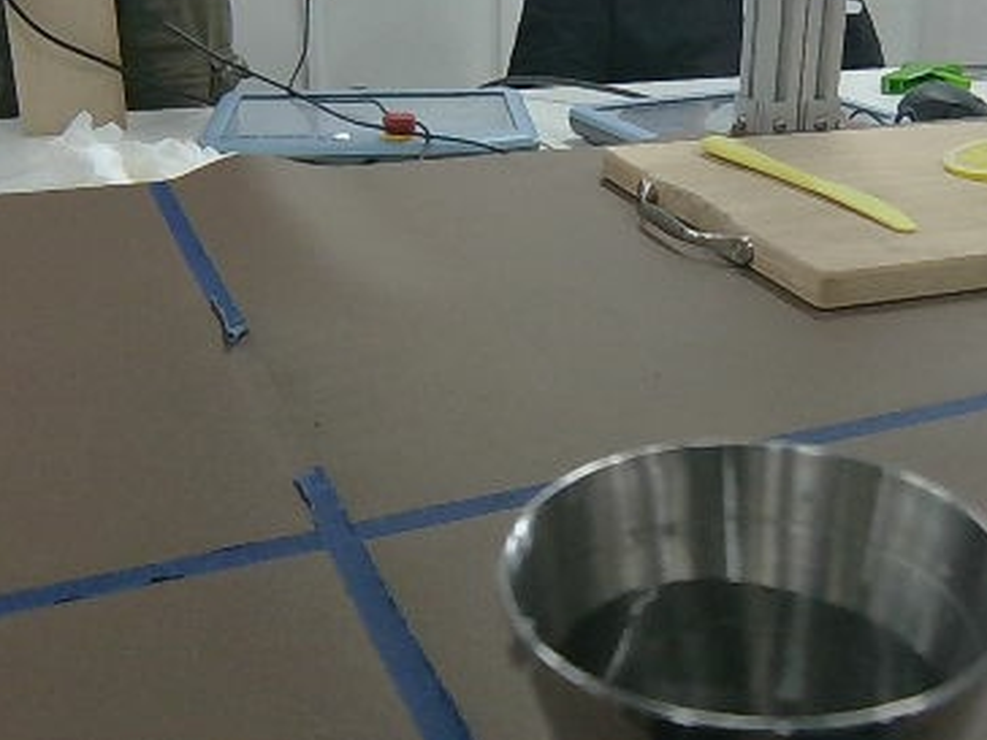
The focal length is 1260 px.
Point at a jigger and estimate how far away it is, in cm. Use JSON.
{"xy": [763, 630], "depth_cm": 20.3}
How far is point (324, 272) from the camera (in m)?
0.564
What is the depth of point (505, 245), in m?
0.612
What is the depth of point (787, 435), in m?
0.427
